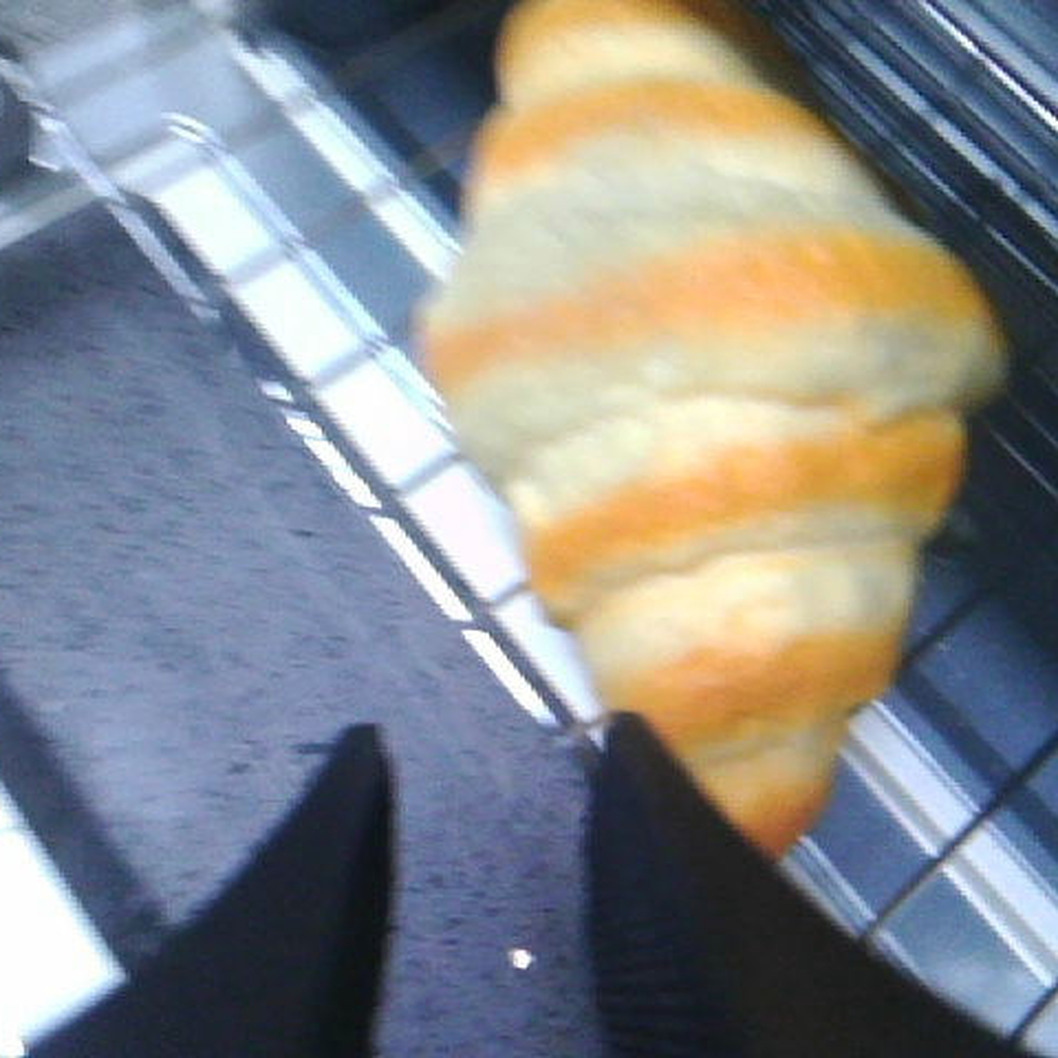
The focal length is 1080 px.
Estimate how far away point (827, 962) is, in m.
0.070
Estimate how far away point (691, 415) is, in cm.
13.6
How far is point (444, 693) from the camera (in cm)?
23.5
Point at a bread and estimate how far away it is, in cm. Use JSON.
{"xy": [708, 362], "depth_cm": 13.5}
